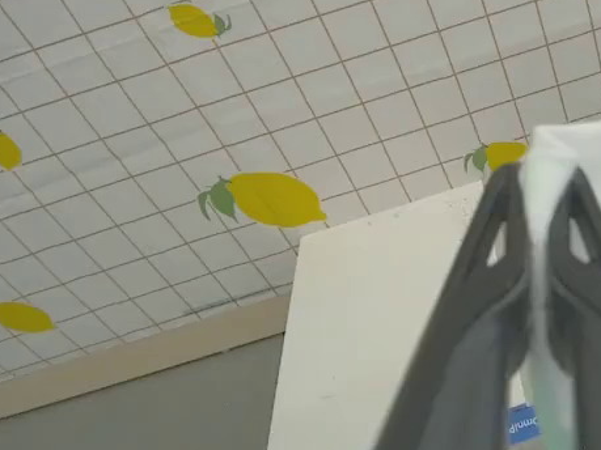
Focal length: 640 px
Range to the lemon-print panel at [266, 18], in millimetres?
Its depth is about 610 mm.
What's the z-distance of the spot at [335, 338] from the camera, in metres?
About 0.650 m from the camera.
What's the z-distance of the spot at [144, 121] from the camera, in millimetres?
About 695 mm from the camera.
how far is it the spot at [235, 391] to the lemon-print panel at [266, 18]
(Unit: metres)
Roughly 0.472 m in a straight line.
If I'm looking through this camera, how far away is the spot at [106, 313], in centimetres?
Approximately 88.5 cm.
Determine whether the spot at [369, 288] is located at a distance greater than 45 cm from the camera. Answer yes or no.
yes
